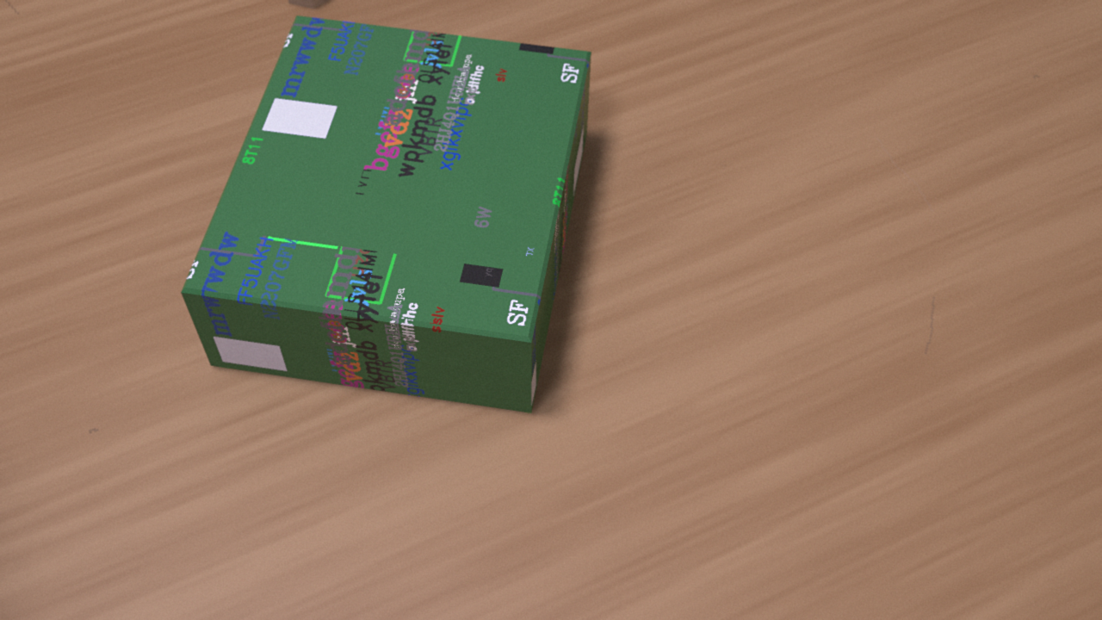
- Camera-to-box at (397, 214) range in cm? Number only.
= 25.4
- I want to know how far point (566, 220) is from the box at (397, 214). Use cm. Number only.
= 4.4
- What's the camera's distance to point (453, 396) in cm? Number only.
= 25.9
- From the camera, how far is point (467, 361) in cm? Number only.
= 24.6
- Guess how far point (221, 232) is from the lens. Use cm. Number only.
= 25.1
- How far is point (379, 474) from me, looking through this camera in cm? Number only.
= 25.2
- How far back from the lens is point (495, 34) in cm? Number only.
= 32.8
